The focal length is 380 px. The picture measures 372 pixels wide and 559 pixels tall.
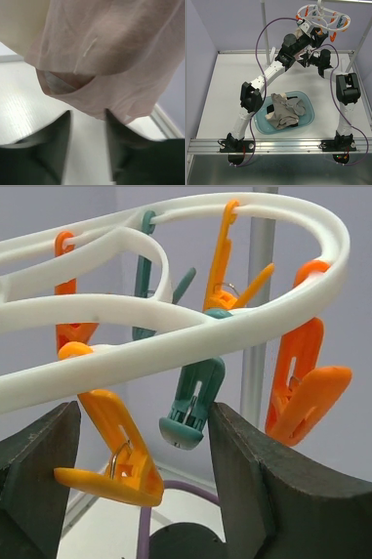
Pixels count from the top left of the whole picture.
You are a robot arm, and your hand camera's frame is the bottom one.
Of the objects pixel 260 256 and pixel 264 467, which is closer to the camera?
pixel 264 467

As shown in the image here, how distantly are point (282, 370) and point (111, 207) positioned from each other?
1.719 ft

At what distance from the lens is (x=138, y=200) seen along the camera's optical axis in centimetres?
57.1

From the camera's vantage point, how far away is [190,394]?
14.2 centimetres

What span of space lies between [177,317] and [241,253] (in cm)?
45.1

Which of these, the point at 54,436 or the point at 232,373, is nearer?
the point at 54,436

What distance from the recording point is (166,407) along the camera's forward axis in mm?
724

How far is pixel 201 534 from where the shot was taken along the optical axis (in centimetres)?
27.6

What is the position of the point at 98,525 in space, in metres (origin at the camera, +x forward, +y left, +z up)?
(0.607, 0.140, -0.245)

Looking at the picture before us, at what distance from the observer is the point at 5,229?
42.8 centimetres

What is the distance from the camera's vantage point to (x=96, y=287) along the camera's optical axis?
0.600m

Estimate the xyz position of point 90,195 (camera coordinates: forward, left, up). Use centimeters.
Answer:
(53.9, 13.9, 25.8)

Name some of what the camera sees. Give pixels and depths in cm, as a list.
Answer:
- orange clothespin (117, 455): 13.5 cm
- teal clothespin (193, 406): 14.4 cm

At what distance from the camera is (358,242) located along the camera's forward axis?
47.4 cm

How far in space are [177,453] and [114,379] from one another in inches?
26.46

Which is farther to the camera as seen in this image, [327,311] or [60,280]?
[327,311]

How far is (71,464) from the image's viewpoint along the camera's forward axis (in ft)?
0.434

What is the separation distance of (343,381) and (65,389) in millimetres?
92
